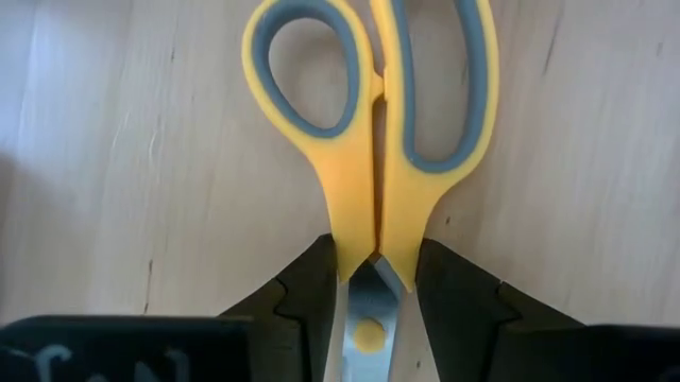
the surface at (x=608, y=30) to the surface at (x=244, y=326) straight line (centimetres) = 12
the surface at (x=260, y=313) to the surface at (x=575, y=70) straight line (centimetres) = 11
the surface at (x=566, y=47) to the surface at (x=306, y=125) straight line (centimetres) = 8
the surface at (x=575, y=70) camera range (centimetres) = 10
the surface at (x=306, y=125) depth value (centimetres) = 10
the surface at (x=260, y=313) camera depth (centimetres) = 6
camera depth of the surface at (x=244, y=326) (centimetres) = 4
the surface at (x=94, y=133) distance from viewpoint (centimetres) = 13
